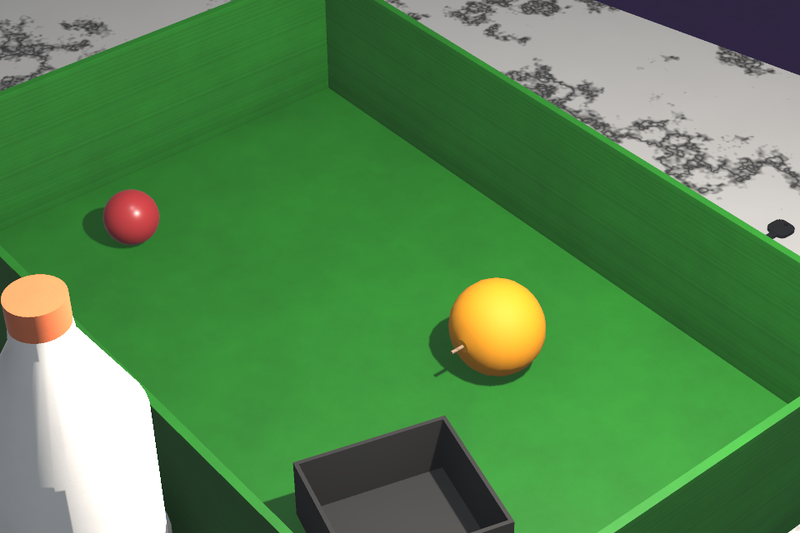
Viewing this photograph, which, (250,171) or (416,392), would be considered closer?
(416,392)

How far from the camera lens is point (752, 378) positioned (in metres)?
1.139

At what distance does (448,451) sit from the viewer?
3.445 ft

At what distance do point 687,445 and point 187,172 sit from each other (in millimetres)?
482

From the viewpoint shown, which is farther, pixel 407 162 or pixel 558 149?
pixel 407 162

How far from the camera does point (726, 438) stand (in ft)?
3.591

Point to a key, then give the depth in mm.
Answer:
(780, 229), 1272 mm

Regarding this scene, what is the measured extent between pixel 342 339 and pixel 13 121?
0.303 m

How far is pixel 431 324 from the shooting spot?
3.894ft

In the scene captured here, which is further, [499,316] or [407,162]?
[407,162]

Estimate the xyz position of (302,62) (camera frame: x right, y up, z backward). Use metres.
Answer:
(-0.083, 0.175, -1.397)

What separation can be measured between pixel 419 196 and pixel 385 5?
6.14 inches

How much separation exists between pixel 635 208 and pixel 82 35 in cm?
60.2

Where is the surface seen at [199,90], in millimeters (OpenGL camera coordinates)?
(-164, 144, -1337)

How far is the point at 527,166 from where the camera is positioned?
1246mm

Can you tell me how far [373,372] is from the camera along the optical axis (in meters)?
1.147

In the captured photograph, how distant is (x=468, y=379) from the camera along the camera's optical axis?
114.1 cm

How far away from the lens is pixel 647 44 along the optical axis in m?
1.492
